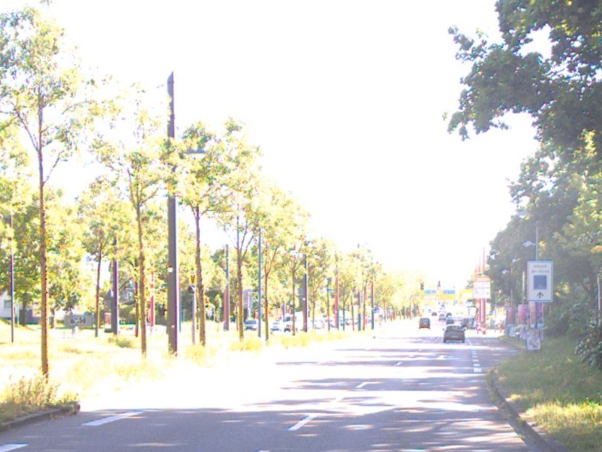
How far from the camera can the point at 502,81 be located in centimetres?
2463

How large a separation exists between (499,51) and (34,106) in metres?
8.88

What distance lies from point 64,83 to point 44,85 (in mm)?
356

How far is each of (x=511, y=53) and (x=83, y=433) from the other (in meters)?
10.1

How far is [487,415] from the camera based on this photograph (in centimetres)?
2112

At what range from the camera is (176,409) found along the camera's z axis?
22665 mm

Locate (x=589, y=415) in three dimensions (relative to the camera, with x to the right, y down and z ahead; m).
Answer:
(4.19, 2.61, 18.30)

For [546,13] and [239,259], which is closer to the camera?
[546,13]

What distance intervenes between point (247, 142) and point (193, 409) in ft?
70.7

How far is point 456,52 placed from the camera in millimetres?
24868

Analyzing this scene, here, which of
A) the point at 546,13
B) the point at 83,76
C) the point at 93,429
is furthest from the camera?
the point at 83,76

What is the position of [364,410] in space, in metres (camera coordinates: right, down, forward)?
(1.12, 3.10, 22.54)

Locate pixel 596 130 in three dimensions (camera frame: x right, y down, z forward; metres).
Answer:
(5.08, -1.55, 21.94)

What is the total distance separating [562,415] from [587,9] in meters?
5.81

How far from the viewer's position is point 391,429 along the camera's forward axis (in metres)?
18.6

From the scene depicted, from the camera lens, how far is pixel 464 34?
24.9 meters

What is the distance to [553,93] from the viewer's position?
75.9 feet

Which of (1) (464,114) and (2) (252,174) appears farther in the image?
(2) (252,174)

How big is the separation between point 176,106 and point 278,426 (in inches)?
804

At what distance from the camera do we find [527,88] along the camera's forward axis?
22958mm

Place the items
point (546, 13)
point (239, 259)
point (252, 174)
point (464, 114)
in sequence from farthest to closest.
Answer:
point (239, 259) → point (252, 174) → point (464, 114) → point (546, 13)

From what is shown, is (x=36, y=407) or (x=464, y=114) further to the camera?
(x=464, y=114)

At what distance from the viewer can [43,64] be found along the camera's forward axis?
2367cm
